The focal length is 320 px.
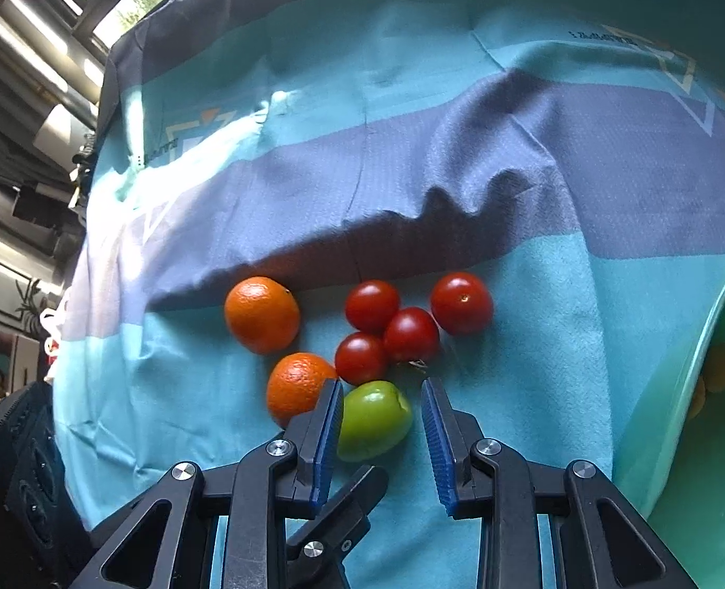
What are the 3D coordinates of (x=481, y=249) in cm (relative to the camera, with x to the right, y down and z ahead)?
(5.9, -2.3, 15.3)

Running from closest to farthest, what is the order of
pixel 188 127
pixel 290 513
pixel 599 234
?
1. pixel 290 513
2. pixel 599 234
3. pixel 188 127

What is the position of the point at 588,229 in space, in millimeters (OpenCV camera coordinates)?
(123, -37, 143)

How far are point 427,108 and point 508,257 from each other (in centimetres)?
15.2

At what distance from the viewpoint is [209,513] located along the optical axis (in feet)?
0.21

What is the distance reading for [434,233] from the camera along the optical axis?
15.7 centimetres

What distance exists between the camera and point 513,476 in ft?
0.20

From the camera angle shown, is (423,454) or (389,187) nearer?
(423,454)

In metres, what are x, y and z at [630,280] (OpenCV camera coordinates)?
(0.141, -0.009, 0.128)

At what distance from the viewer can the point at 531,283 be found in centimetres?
13.0

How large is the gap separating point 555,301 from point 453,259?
0.06 m

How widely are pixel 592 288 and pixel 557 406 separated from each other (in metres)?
0.05

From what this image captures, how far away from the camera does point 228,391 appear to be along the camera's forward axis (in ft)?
0.65

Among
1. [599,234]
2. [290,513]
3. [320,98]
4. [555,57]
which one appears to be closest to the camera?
[290,513]

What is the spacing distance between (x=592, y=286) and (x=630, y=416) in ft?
0.23

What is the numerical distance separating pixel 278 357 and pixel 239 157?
0.697 ft

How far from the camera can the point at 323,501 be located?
7.1 cm

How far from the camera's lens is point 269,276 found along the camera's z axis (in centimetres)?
19.1

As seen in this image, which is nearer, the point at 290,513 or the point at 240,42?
the point at 290,513

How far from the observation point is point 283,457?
0.243 ft

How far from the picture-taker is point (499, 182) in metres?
0.14

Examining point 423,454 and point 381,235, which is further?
point 381,235

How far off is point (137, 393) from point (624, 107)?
0.43m
